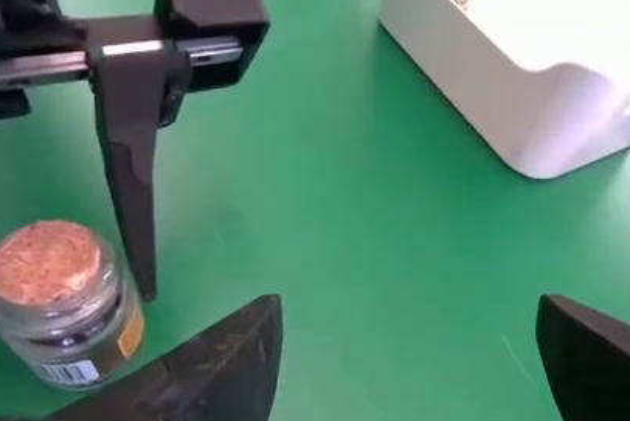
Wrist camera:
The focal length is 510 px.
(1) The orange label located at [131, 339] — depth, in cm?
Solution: About 17.2cm
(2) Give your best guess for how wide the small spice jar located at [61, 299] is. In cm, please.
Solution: About 5.4cm
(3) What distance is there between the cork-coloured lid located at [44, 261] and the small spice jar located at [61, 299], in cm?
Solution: About 1.3cm
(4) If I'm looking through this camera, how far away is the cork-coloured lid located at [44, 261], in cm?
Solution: About 14.7cm
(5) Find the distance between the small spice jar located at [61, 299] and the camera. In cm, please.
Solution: About 14.4cm
